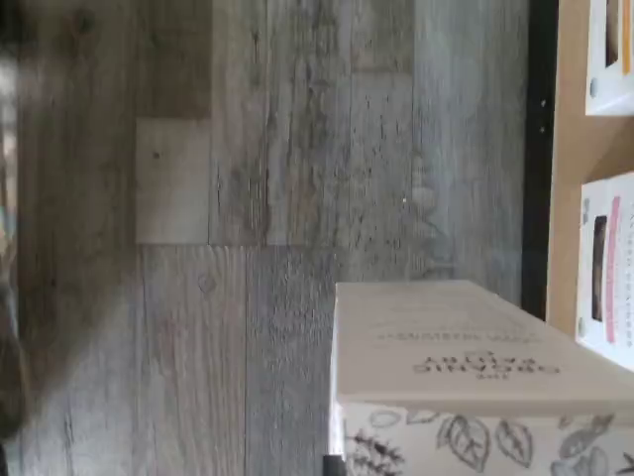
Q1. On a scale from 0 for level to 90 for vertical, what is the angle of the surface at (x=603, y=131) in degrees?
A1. 3

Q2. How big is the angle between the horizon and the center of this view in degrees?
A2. 89

